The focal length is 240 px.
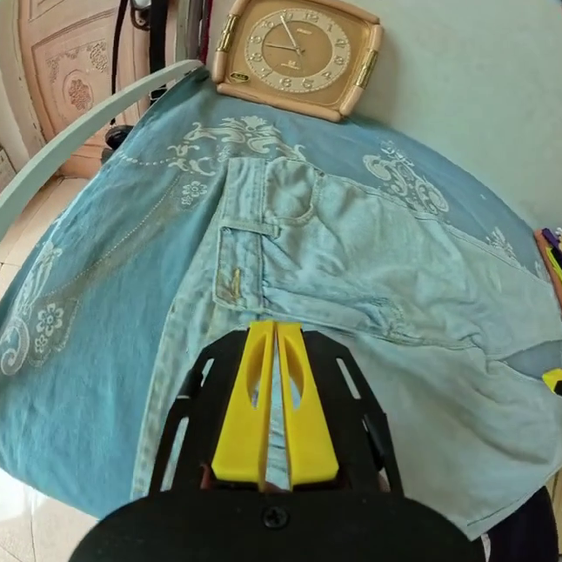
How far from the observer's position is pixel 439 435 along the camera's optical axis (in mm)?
257

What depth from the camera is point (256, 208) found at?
394 millimetres

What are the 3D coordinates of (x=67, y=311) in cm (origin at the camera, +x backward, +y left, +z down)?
(-25.7, 29.3, 2.5)

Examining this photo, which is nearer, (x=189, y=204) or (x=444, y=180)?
(x=189, y=204)

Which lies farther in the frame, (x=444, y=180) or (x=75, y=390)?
(x=444, y=180)

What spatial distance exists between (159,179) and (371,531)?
1.725ft

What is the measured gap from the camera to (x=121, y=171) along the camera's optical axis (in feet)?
1.351

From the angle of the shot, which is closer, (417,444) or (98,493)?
(98,493)

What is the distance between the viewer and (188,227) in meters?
0.373

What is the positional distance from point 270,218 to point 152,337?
0.248m

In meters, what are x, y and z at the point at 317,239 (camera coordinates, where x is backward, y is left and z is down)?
(-0.401, -0.059, -0.069)

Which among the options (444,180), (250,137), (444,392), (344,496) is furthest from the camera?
(444,180)

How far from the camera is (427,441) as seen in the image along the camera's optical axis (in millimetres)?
250

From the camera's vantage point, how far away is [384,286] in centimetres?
39.1

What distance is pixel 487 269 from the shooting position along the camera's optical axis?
1.842ft

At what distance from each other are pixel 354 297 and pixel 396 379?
0.130m

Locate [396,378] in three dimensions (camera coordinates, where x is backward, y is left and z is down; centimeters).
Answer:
(-28.6, -15.6, 12.4)

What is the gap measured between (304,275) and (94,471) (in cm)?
37.2

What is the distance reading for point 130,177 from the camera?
1.341ft

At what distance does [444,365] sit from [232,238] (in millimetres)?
380

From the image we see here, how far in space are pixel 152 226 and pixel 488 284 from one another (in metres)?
0.785

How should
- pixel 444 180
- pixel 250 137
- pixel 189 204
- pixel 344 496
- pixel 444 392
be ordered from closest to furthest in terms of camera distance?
pixel 344 496 < pixel 444 392 < pixel 189 204 < pixel 250 137 < pixel 444 180

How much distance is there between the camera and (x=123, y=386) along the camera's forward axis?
0.757 feet
